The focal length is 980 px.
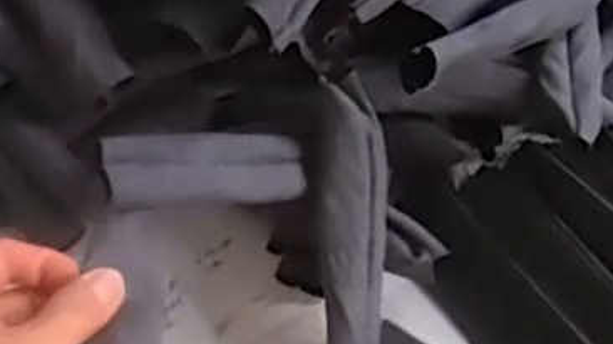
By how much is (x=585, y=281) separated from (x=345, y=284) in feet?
0.398

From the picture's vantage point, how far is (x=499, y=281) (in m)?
0.508

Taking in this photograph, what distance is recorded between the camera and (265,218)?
551 mm

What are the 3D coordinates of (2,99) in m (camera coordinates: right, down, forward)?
(-0.162, -0.039, 0.524)

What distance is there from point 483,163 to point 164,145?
183 mm

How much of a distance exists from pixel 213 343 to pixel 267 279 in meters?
0.044

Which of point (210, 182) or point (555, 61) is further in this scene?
point (555, 61)

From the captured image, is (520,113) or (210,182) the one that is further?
(520,113)

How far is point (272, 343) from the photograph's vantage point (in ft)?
1.702

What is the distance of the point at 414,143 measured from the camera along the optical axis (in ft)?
1.683

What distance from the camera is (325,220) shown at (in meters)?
0.482

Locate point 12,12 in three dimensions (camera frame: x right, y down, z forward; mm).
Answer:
(-151, -82, 503)

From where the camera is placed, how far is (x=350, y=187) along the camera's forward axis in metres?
0.482

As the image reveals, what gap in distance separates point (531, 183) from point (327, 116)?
0.382 ft

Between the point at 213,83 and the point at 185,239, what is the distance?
88mm

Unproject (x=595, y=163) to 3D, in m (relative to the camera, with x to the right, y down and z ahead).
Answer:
(0.155, -0.005, 0.520)

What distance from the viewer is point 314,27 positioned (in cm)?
51.9

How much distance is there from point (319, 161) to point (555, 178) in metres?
0.128

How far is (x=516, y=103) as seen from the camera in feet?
1.702

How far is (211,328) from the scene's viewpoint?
52.5 centimetres
